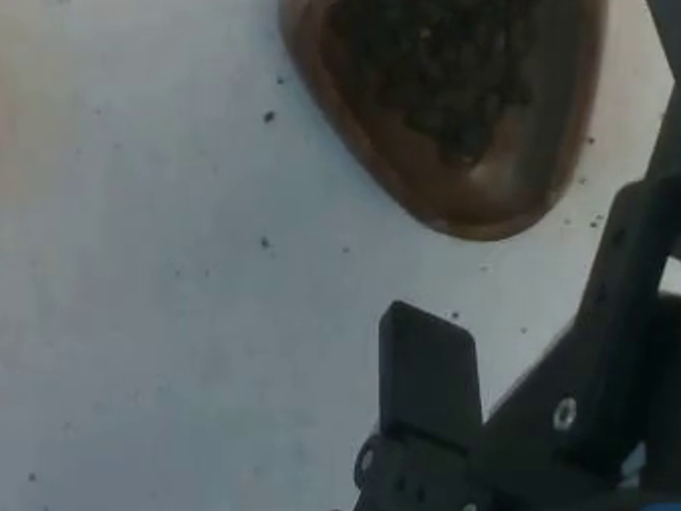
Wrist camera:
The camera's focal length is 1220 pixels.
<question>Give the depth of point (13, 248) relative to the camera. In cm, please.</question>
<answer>35.1 cm</answer>
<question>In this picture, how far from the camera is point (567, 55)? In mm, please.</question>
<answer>298 mm</answer>
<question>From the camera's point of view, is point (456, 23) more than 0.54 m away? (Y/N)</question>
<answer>N</answer>
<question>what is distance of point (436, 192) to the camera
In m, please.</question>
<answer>0.322 m</answer>
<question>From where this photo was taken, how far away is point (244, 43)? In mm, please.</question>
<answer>314 mm</answer>
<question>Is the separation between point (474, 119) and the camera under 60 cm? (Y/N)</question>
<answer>Y</answer>
